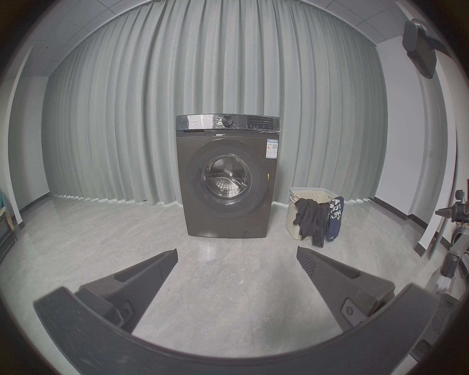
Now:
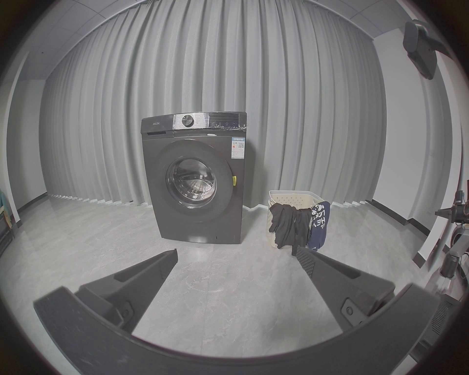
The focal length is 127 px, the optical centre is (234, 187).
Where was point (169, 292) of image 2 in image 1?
[208, 287]
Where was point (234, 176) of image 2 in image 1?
[268, 174]
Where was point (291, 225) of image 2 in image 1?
[313, 217]
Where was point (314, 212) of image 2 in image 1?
[331, 206]
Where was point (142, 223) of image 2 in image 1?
[163, 222]
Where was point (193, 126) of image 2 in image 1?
[232, 126]
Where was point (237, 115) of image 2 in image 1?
[272, 119]
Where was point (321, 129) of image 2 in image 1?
[330, 131]
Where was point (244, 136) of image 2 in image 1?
[277, 138]
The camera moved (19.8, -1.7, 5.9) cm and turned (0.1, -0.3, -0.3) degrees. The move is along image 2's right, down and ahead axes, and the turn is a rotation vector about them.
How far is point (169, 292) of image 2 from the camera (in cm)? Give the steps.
In image 1: (208, 287)
Lens distortion: too large to triangulate
Depth by eye ≈ 48.7 cm
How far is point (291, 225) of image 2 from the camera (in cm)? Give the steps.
In image 1: (313, 217)
Lens distortion: too large to triangulate
Depth by eye ≈ 68.2 cm
